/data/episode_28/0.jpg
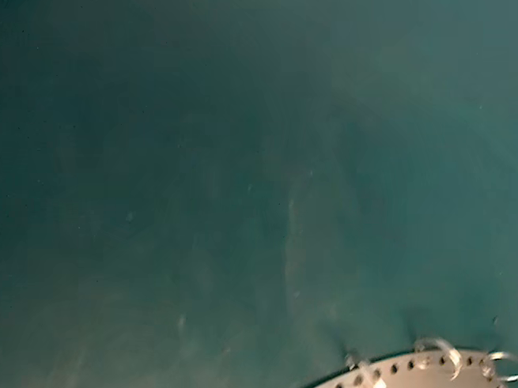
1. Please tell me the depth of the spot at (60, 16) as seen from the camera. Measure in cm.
Around 17.0 centimeters.
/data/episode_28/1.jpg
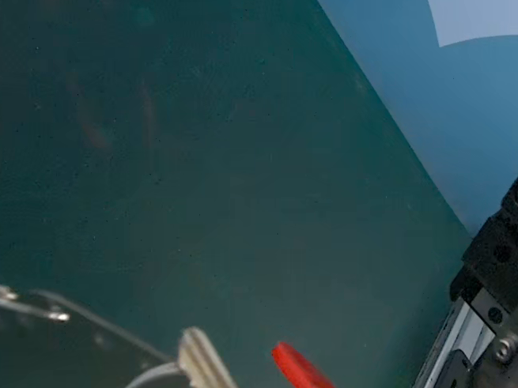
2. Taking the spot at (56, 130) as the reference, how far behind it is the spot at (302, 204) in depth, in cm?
Around 10.0 centimeters.
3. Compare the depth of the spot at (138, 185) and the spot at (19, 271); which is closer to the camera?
The spot at (19, 271).
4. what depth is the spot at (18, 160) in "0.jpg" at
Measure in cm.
Around 16.4 centimeters.
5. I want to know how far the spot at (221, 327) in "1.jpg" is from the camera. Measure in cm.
Around 41.9 centimeters.
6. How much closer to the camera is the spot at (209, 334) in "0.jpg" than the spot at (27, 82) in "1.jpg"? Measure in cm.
22.8 centimeters.
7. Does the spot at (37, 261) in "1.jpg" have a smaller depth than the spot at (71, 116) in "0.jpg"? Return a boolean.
False
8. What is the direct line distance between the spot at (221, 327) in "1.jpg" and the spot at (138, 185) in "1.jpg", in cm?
Around 11.3 centimeters.
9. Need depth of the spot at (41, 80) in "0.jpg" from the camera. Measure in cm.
Around 16.7 centimeters.
